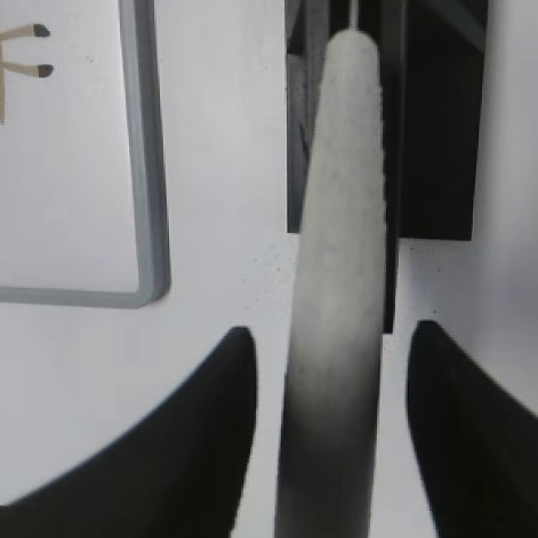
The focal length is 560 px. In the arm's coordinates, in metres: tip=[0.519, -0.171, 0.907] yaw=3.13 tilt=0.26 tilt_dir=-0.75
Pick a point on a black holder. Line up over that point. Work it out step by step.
Black holder: at (441, 138)
Spot straight below the gripper: (333, 370)
Gap right in the picture ≈ 0.022 m
Gap up in the picture ≈ 0.043 m
Picture right, in the arm's axes = (cos(yaw), sin(yaw)) = (cos(3.13), sin(3.13)) = (-1.000, 0.012)
Picture up, in the arm's axes = (-sin(yaw), cos(yaw)) = (-0.012, -1.000)
Move = gap right * picture right + gap up * picture up = 0.022 * (-1.000, 0.012) + 0.043 * (-0.012, -1.000) = (-0.023, -0.043) m
Target = tip + move = (0.519, -0.171) + (-0.023, -0.043) = (0.496, -0.214) m
Distance to move = sqrt((-0.023)^2 + (-0.043)^2) = 0.049 m
Lined up before moving (within 0.02 m)? 0.049 >= 0.02, so no
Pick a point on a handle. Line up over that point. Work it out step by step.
Handle: at (337, 230)
Spot straight below the gripper: (333, 370)
Gap right in the picture ≈ 0.003 m
Gap up in the picture ≈ 0.034 m
Picture right, in the arm's axes = (cos(yaw), sin(yaw)) = (cos(3.13), sin(3.13)) = (-1.000, 0.012)
Picture up, in the arm's axes = (-sin(yaw), cos(yaw)) = (-0.012, -1.000)
Move = gap right * picture right + gap up * picture up = 0.003 * (-1.000, 0.012) + 0.034 * (-0.012, -1.000) = (-0.003, -0.034) m
Target = tip + move = (0.519, -0.171) + (-0.003, -0.034) = (0.516, -0.205) m
Distance to move = sqrt((-0.003)^2 + (-0.034)^2) = 0.034 m
Lined up before moving (within 0.02 m)? 0.034 >= 0.02, so no
